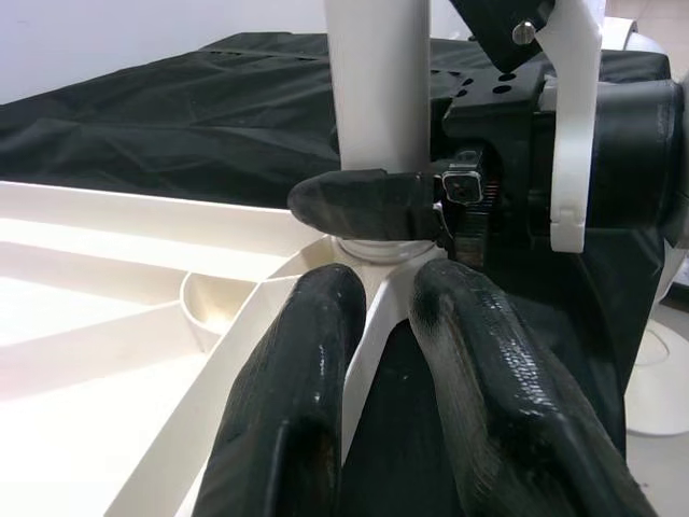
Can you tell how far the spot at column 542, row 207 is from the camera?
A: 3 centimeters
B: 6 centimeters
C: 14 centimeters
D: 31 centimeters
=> C
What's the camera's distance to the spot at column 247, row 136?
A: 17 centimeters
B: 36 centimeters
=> B
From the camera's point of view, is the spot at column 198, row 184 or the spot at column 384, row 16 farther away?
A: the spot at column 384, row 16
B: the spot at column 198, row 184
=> B
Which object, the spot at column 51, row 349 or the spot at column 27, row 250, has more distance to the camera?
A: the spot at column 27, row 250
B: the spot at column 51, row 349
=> A
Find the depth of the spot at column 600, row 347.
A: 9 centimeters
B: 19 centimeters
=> B
